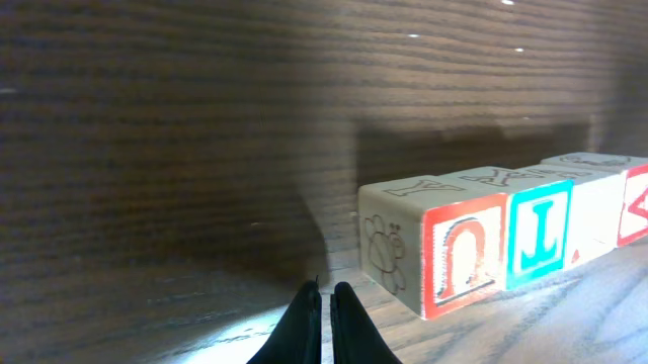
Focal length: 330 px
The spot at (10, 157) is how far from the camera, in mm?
65 mm.

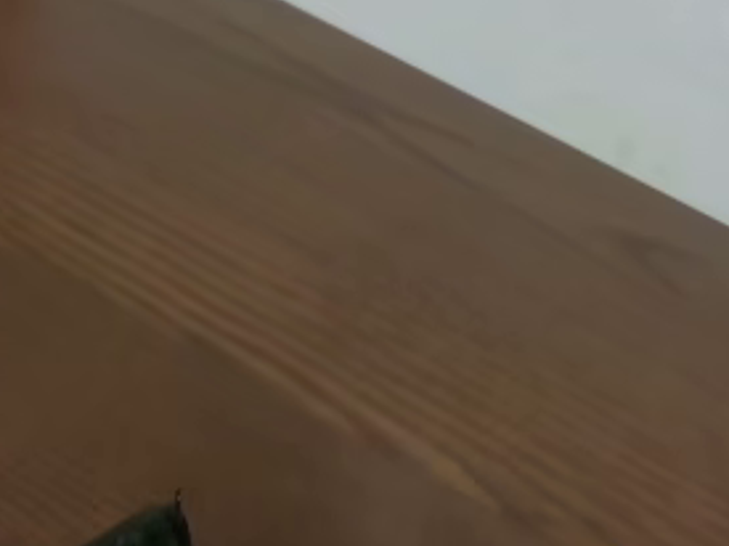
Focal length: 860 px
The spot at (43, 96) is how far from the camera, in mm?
467 mm.

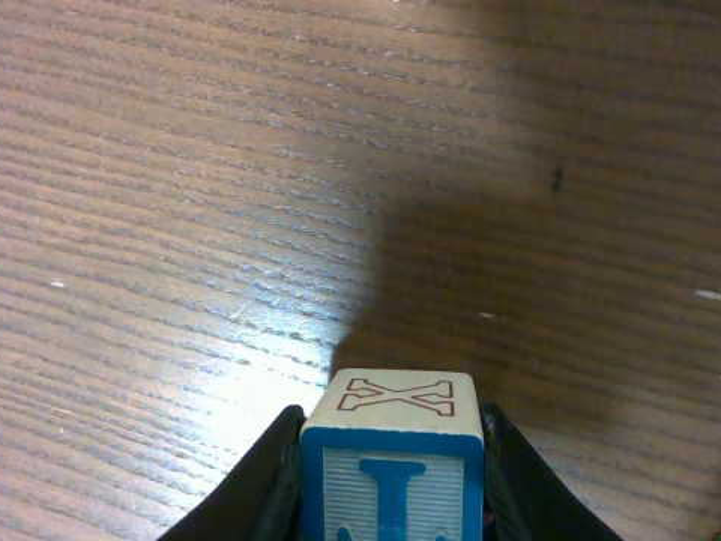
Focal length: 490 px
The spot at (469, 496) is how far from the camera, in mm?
75 mm.

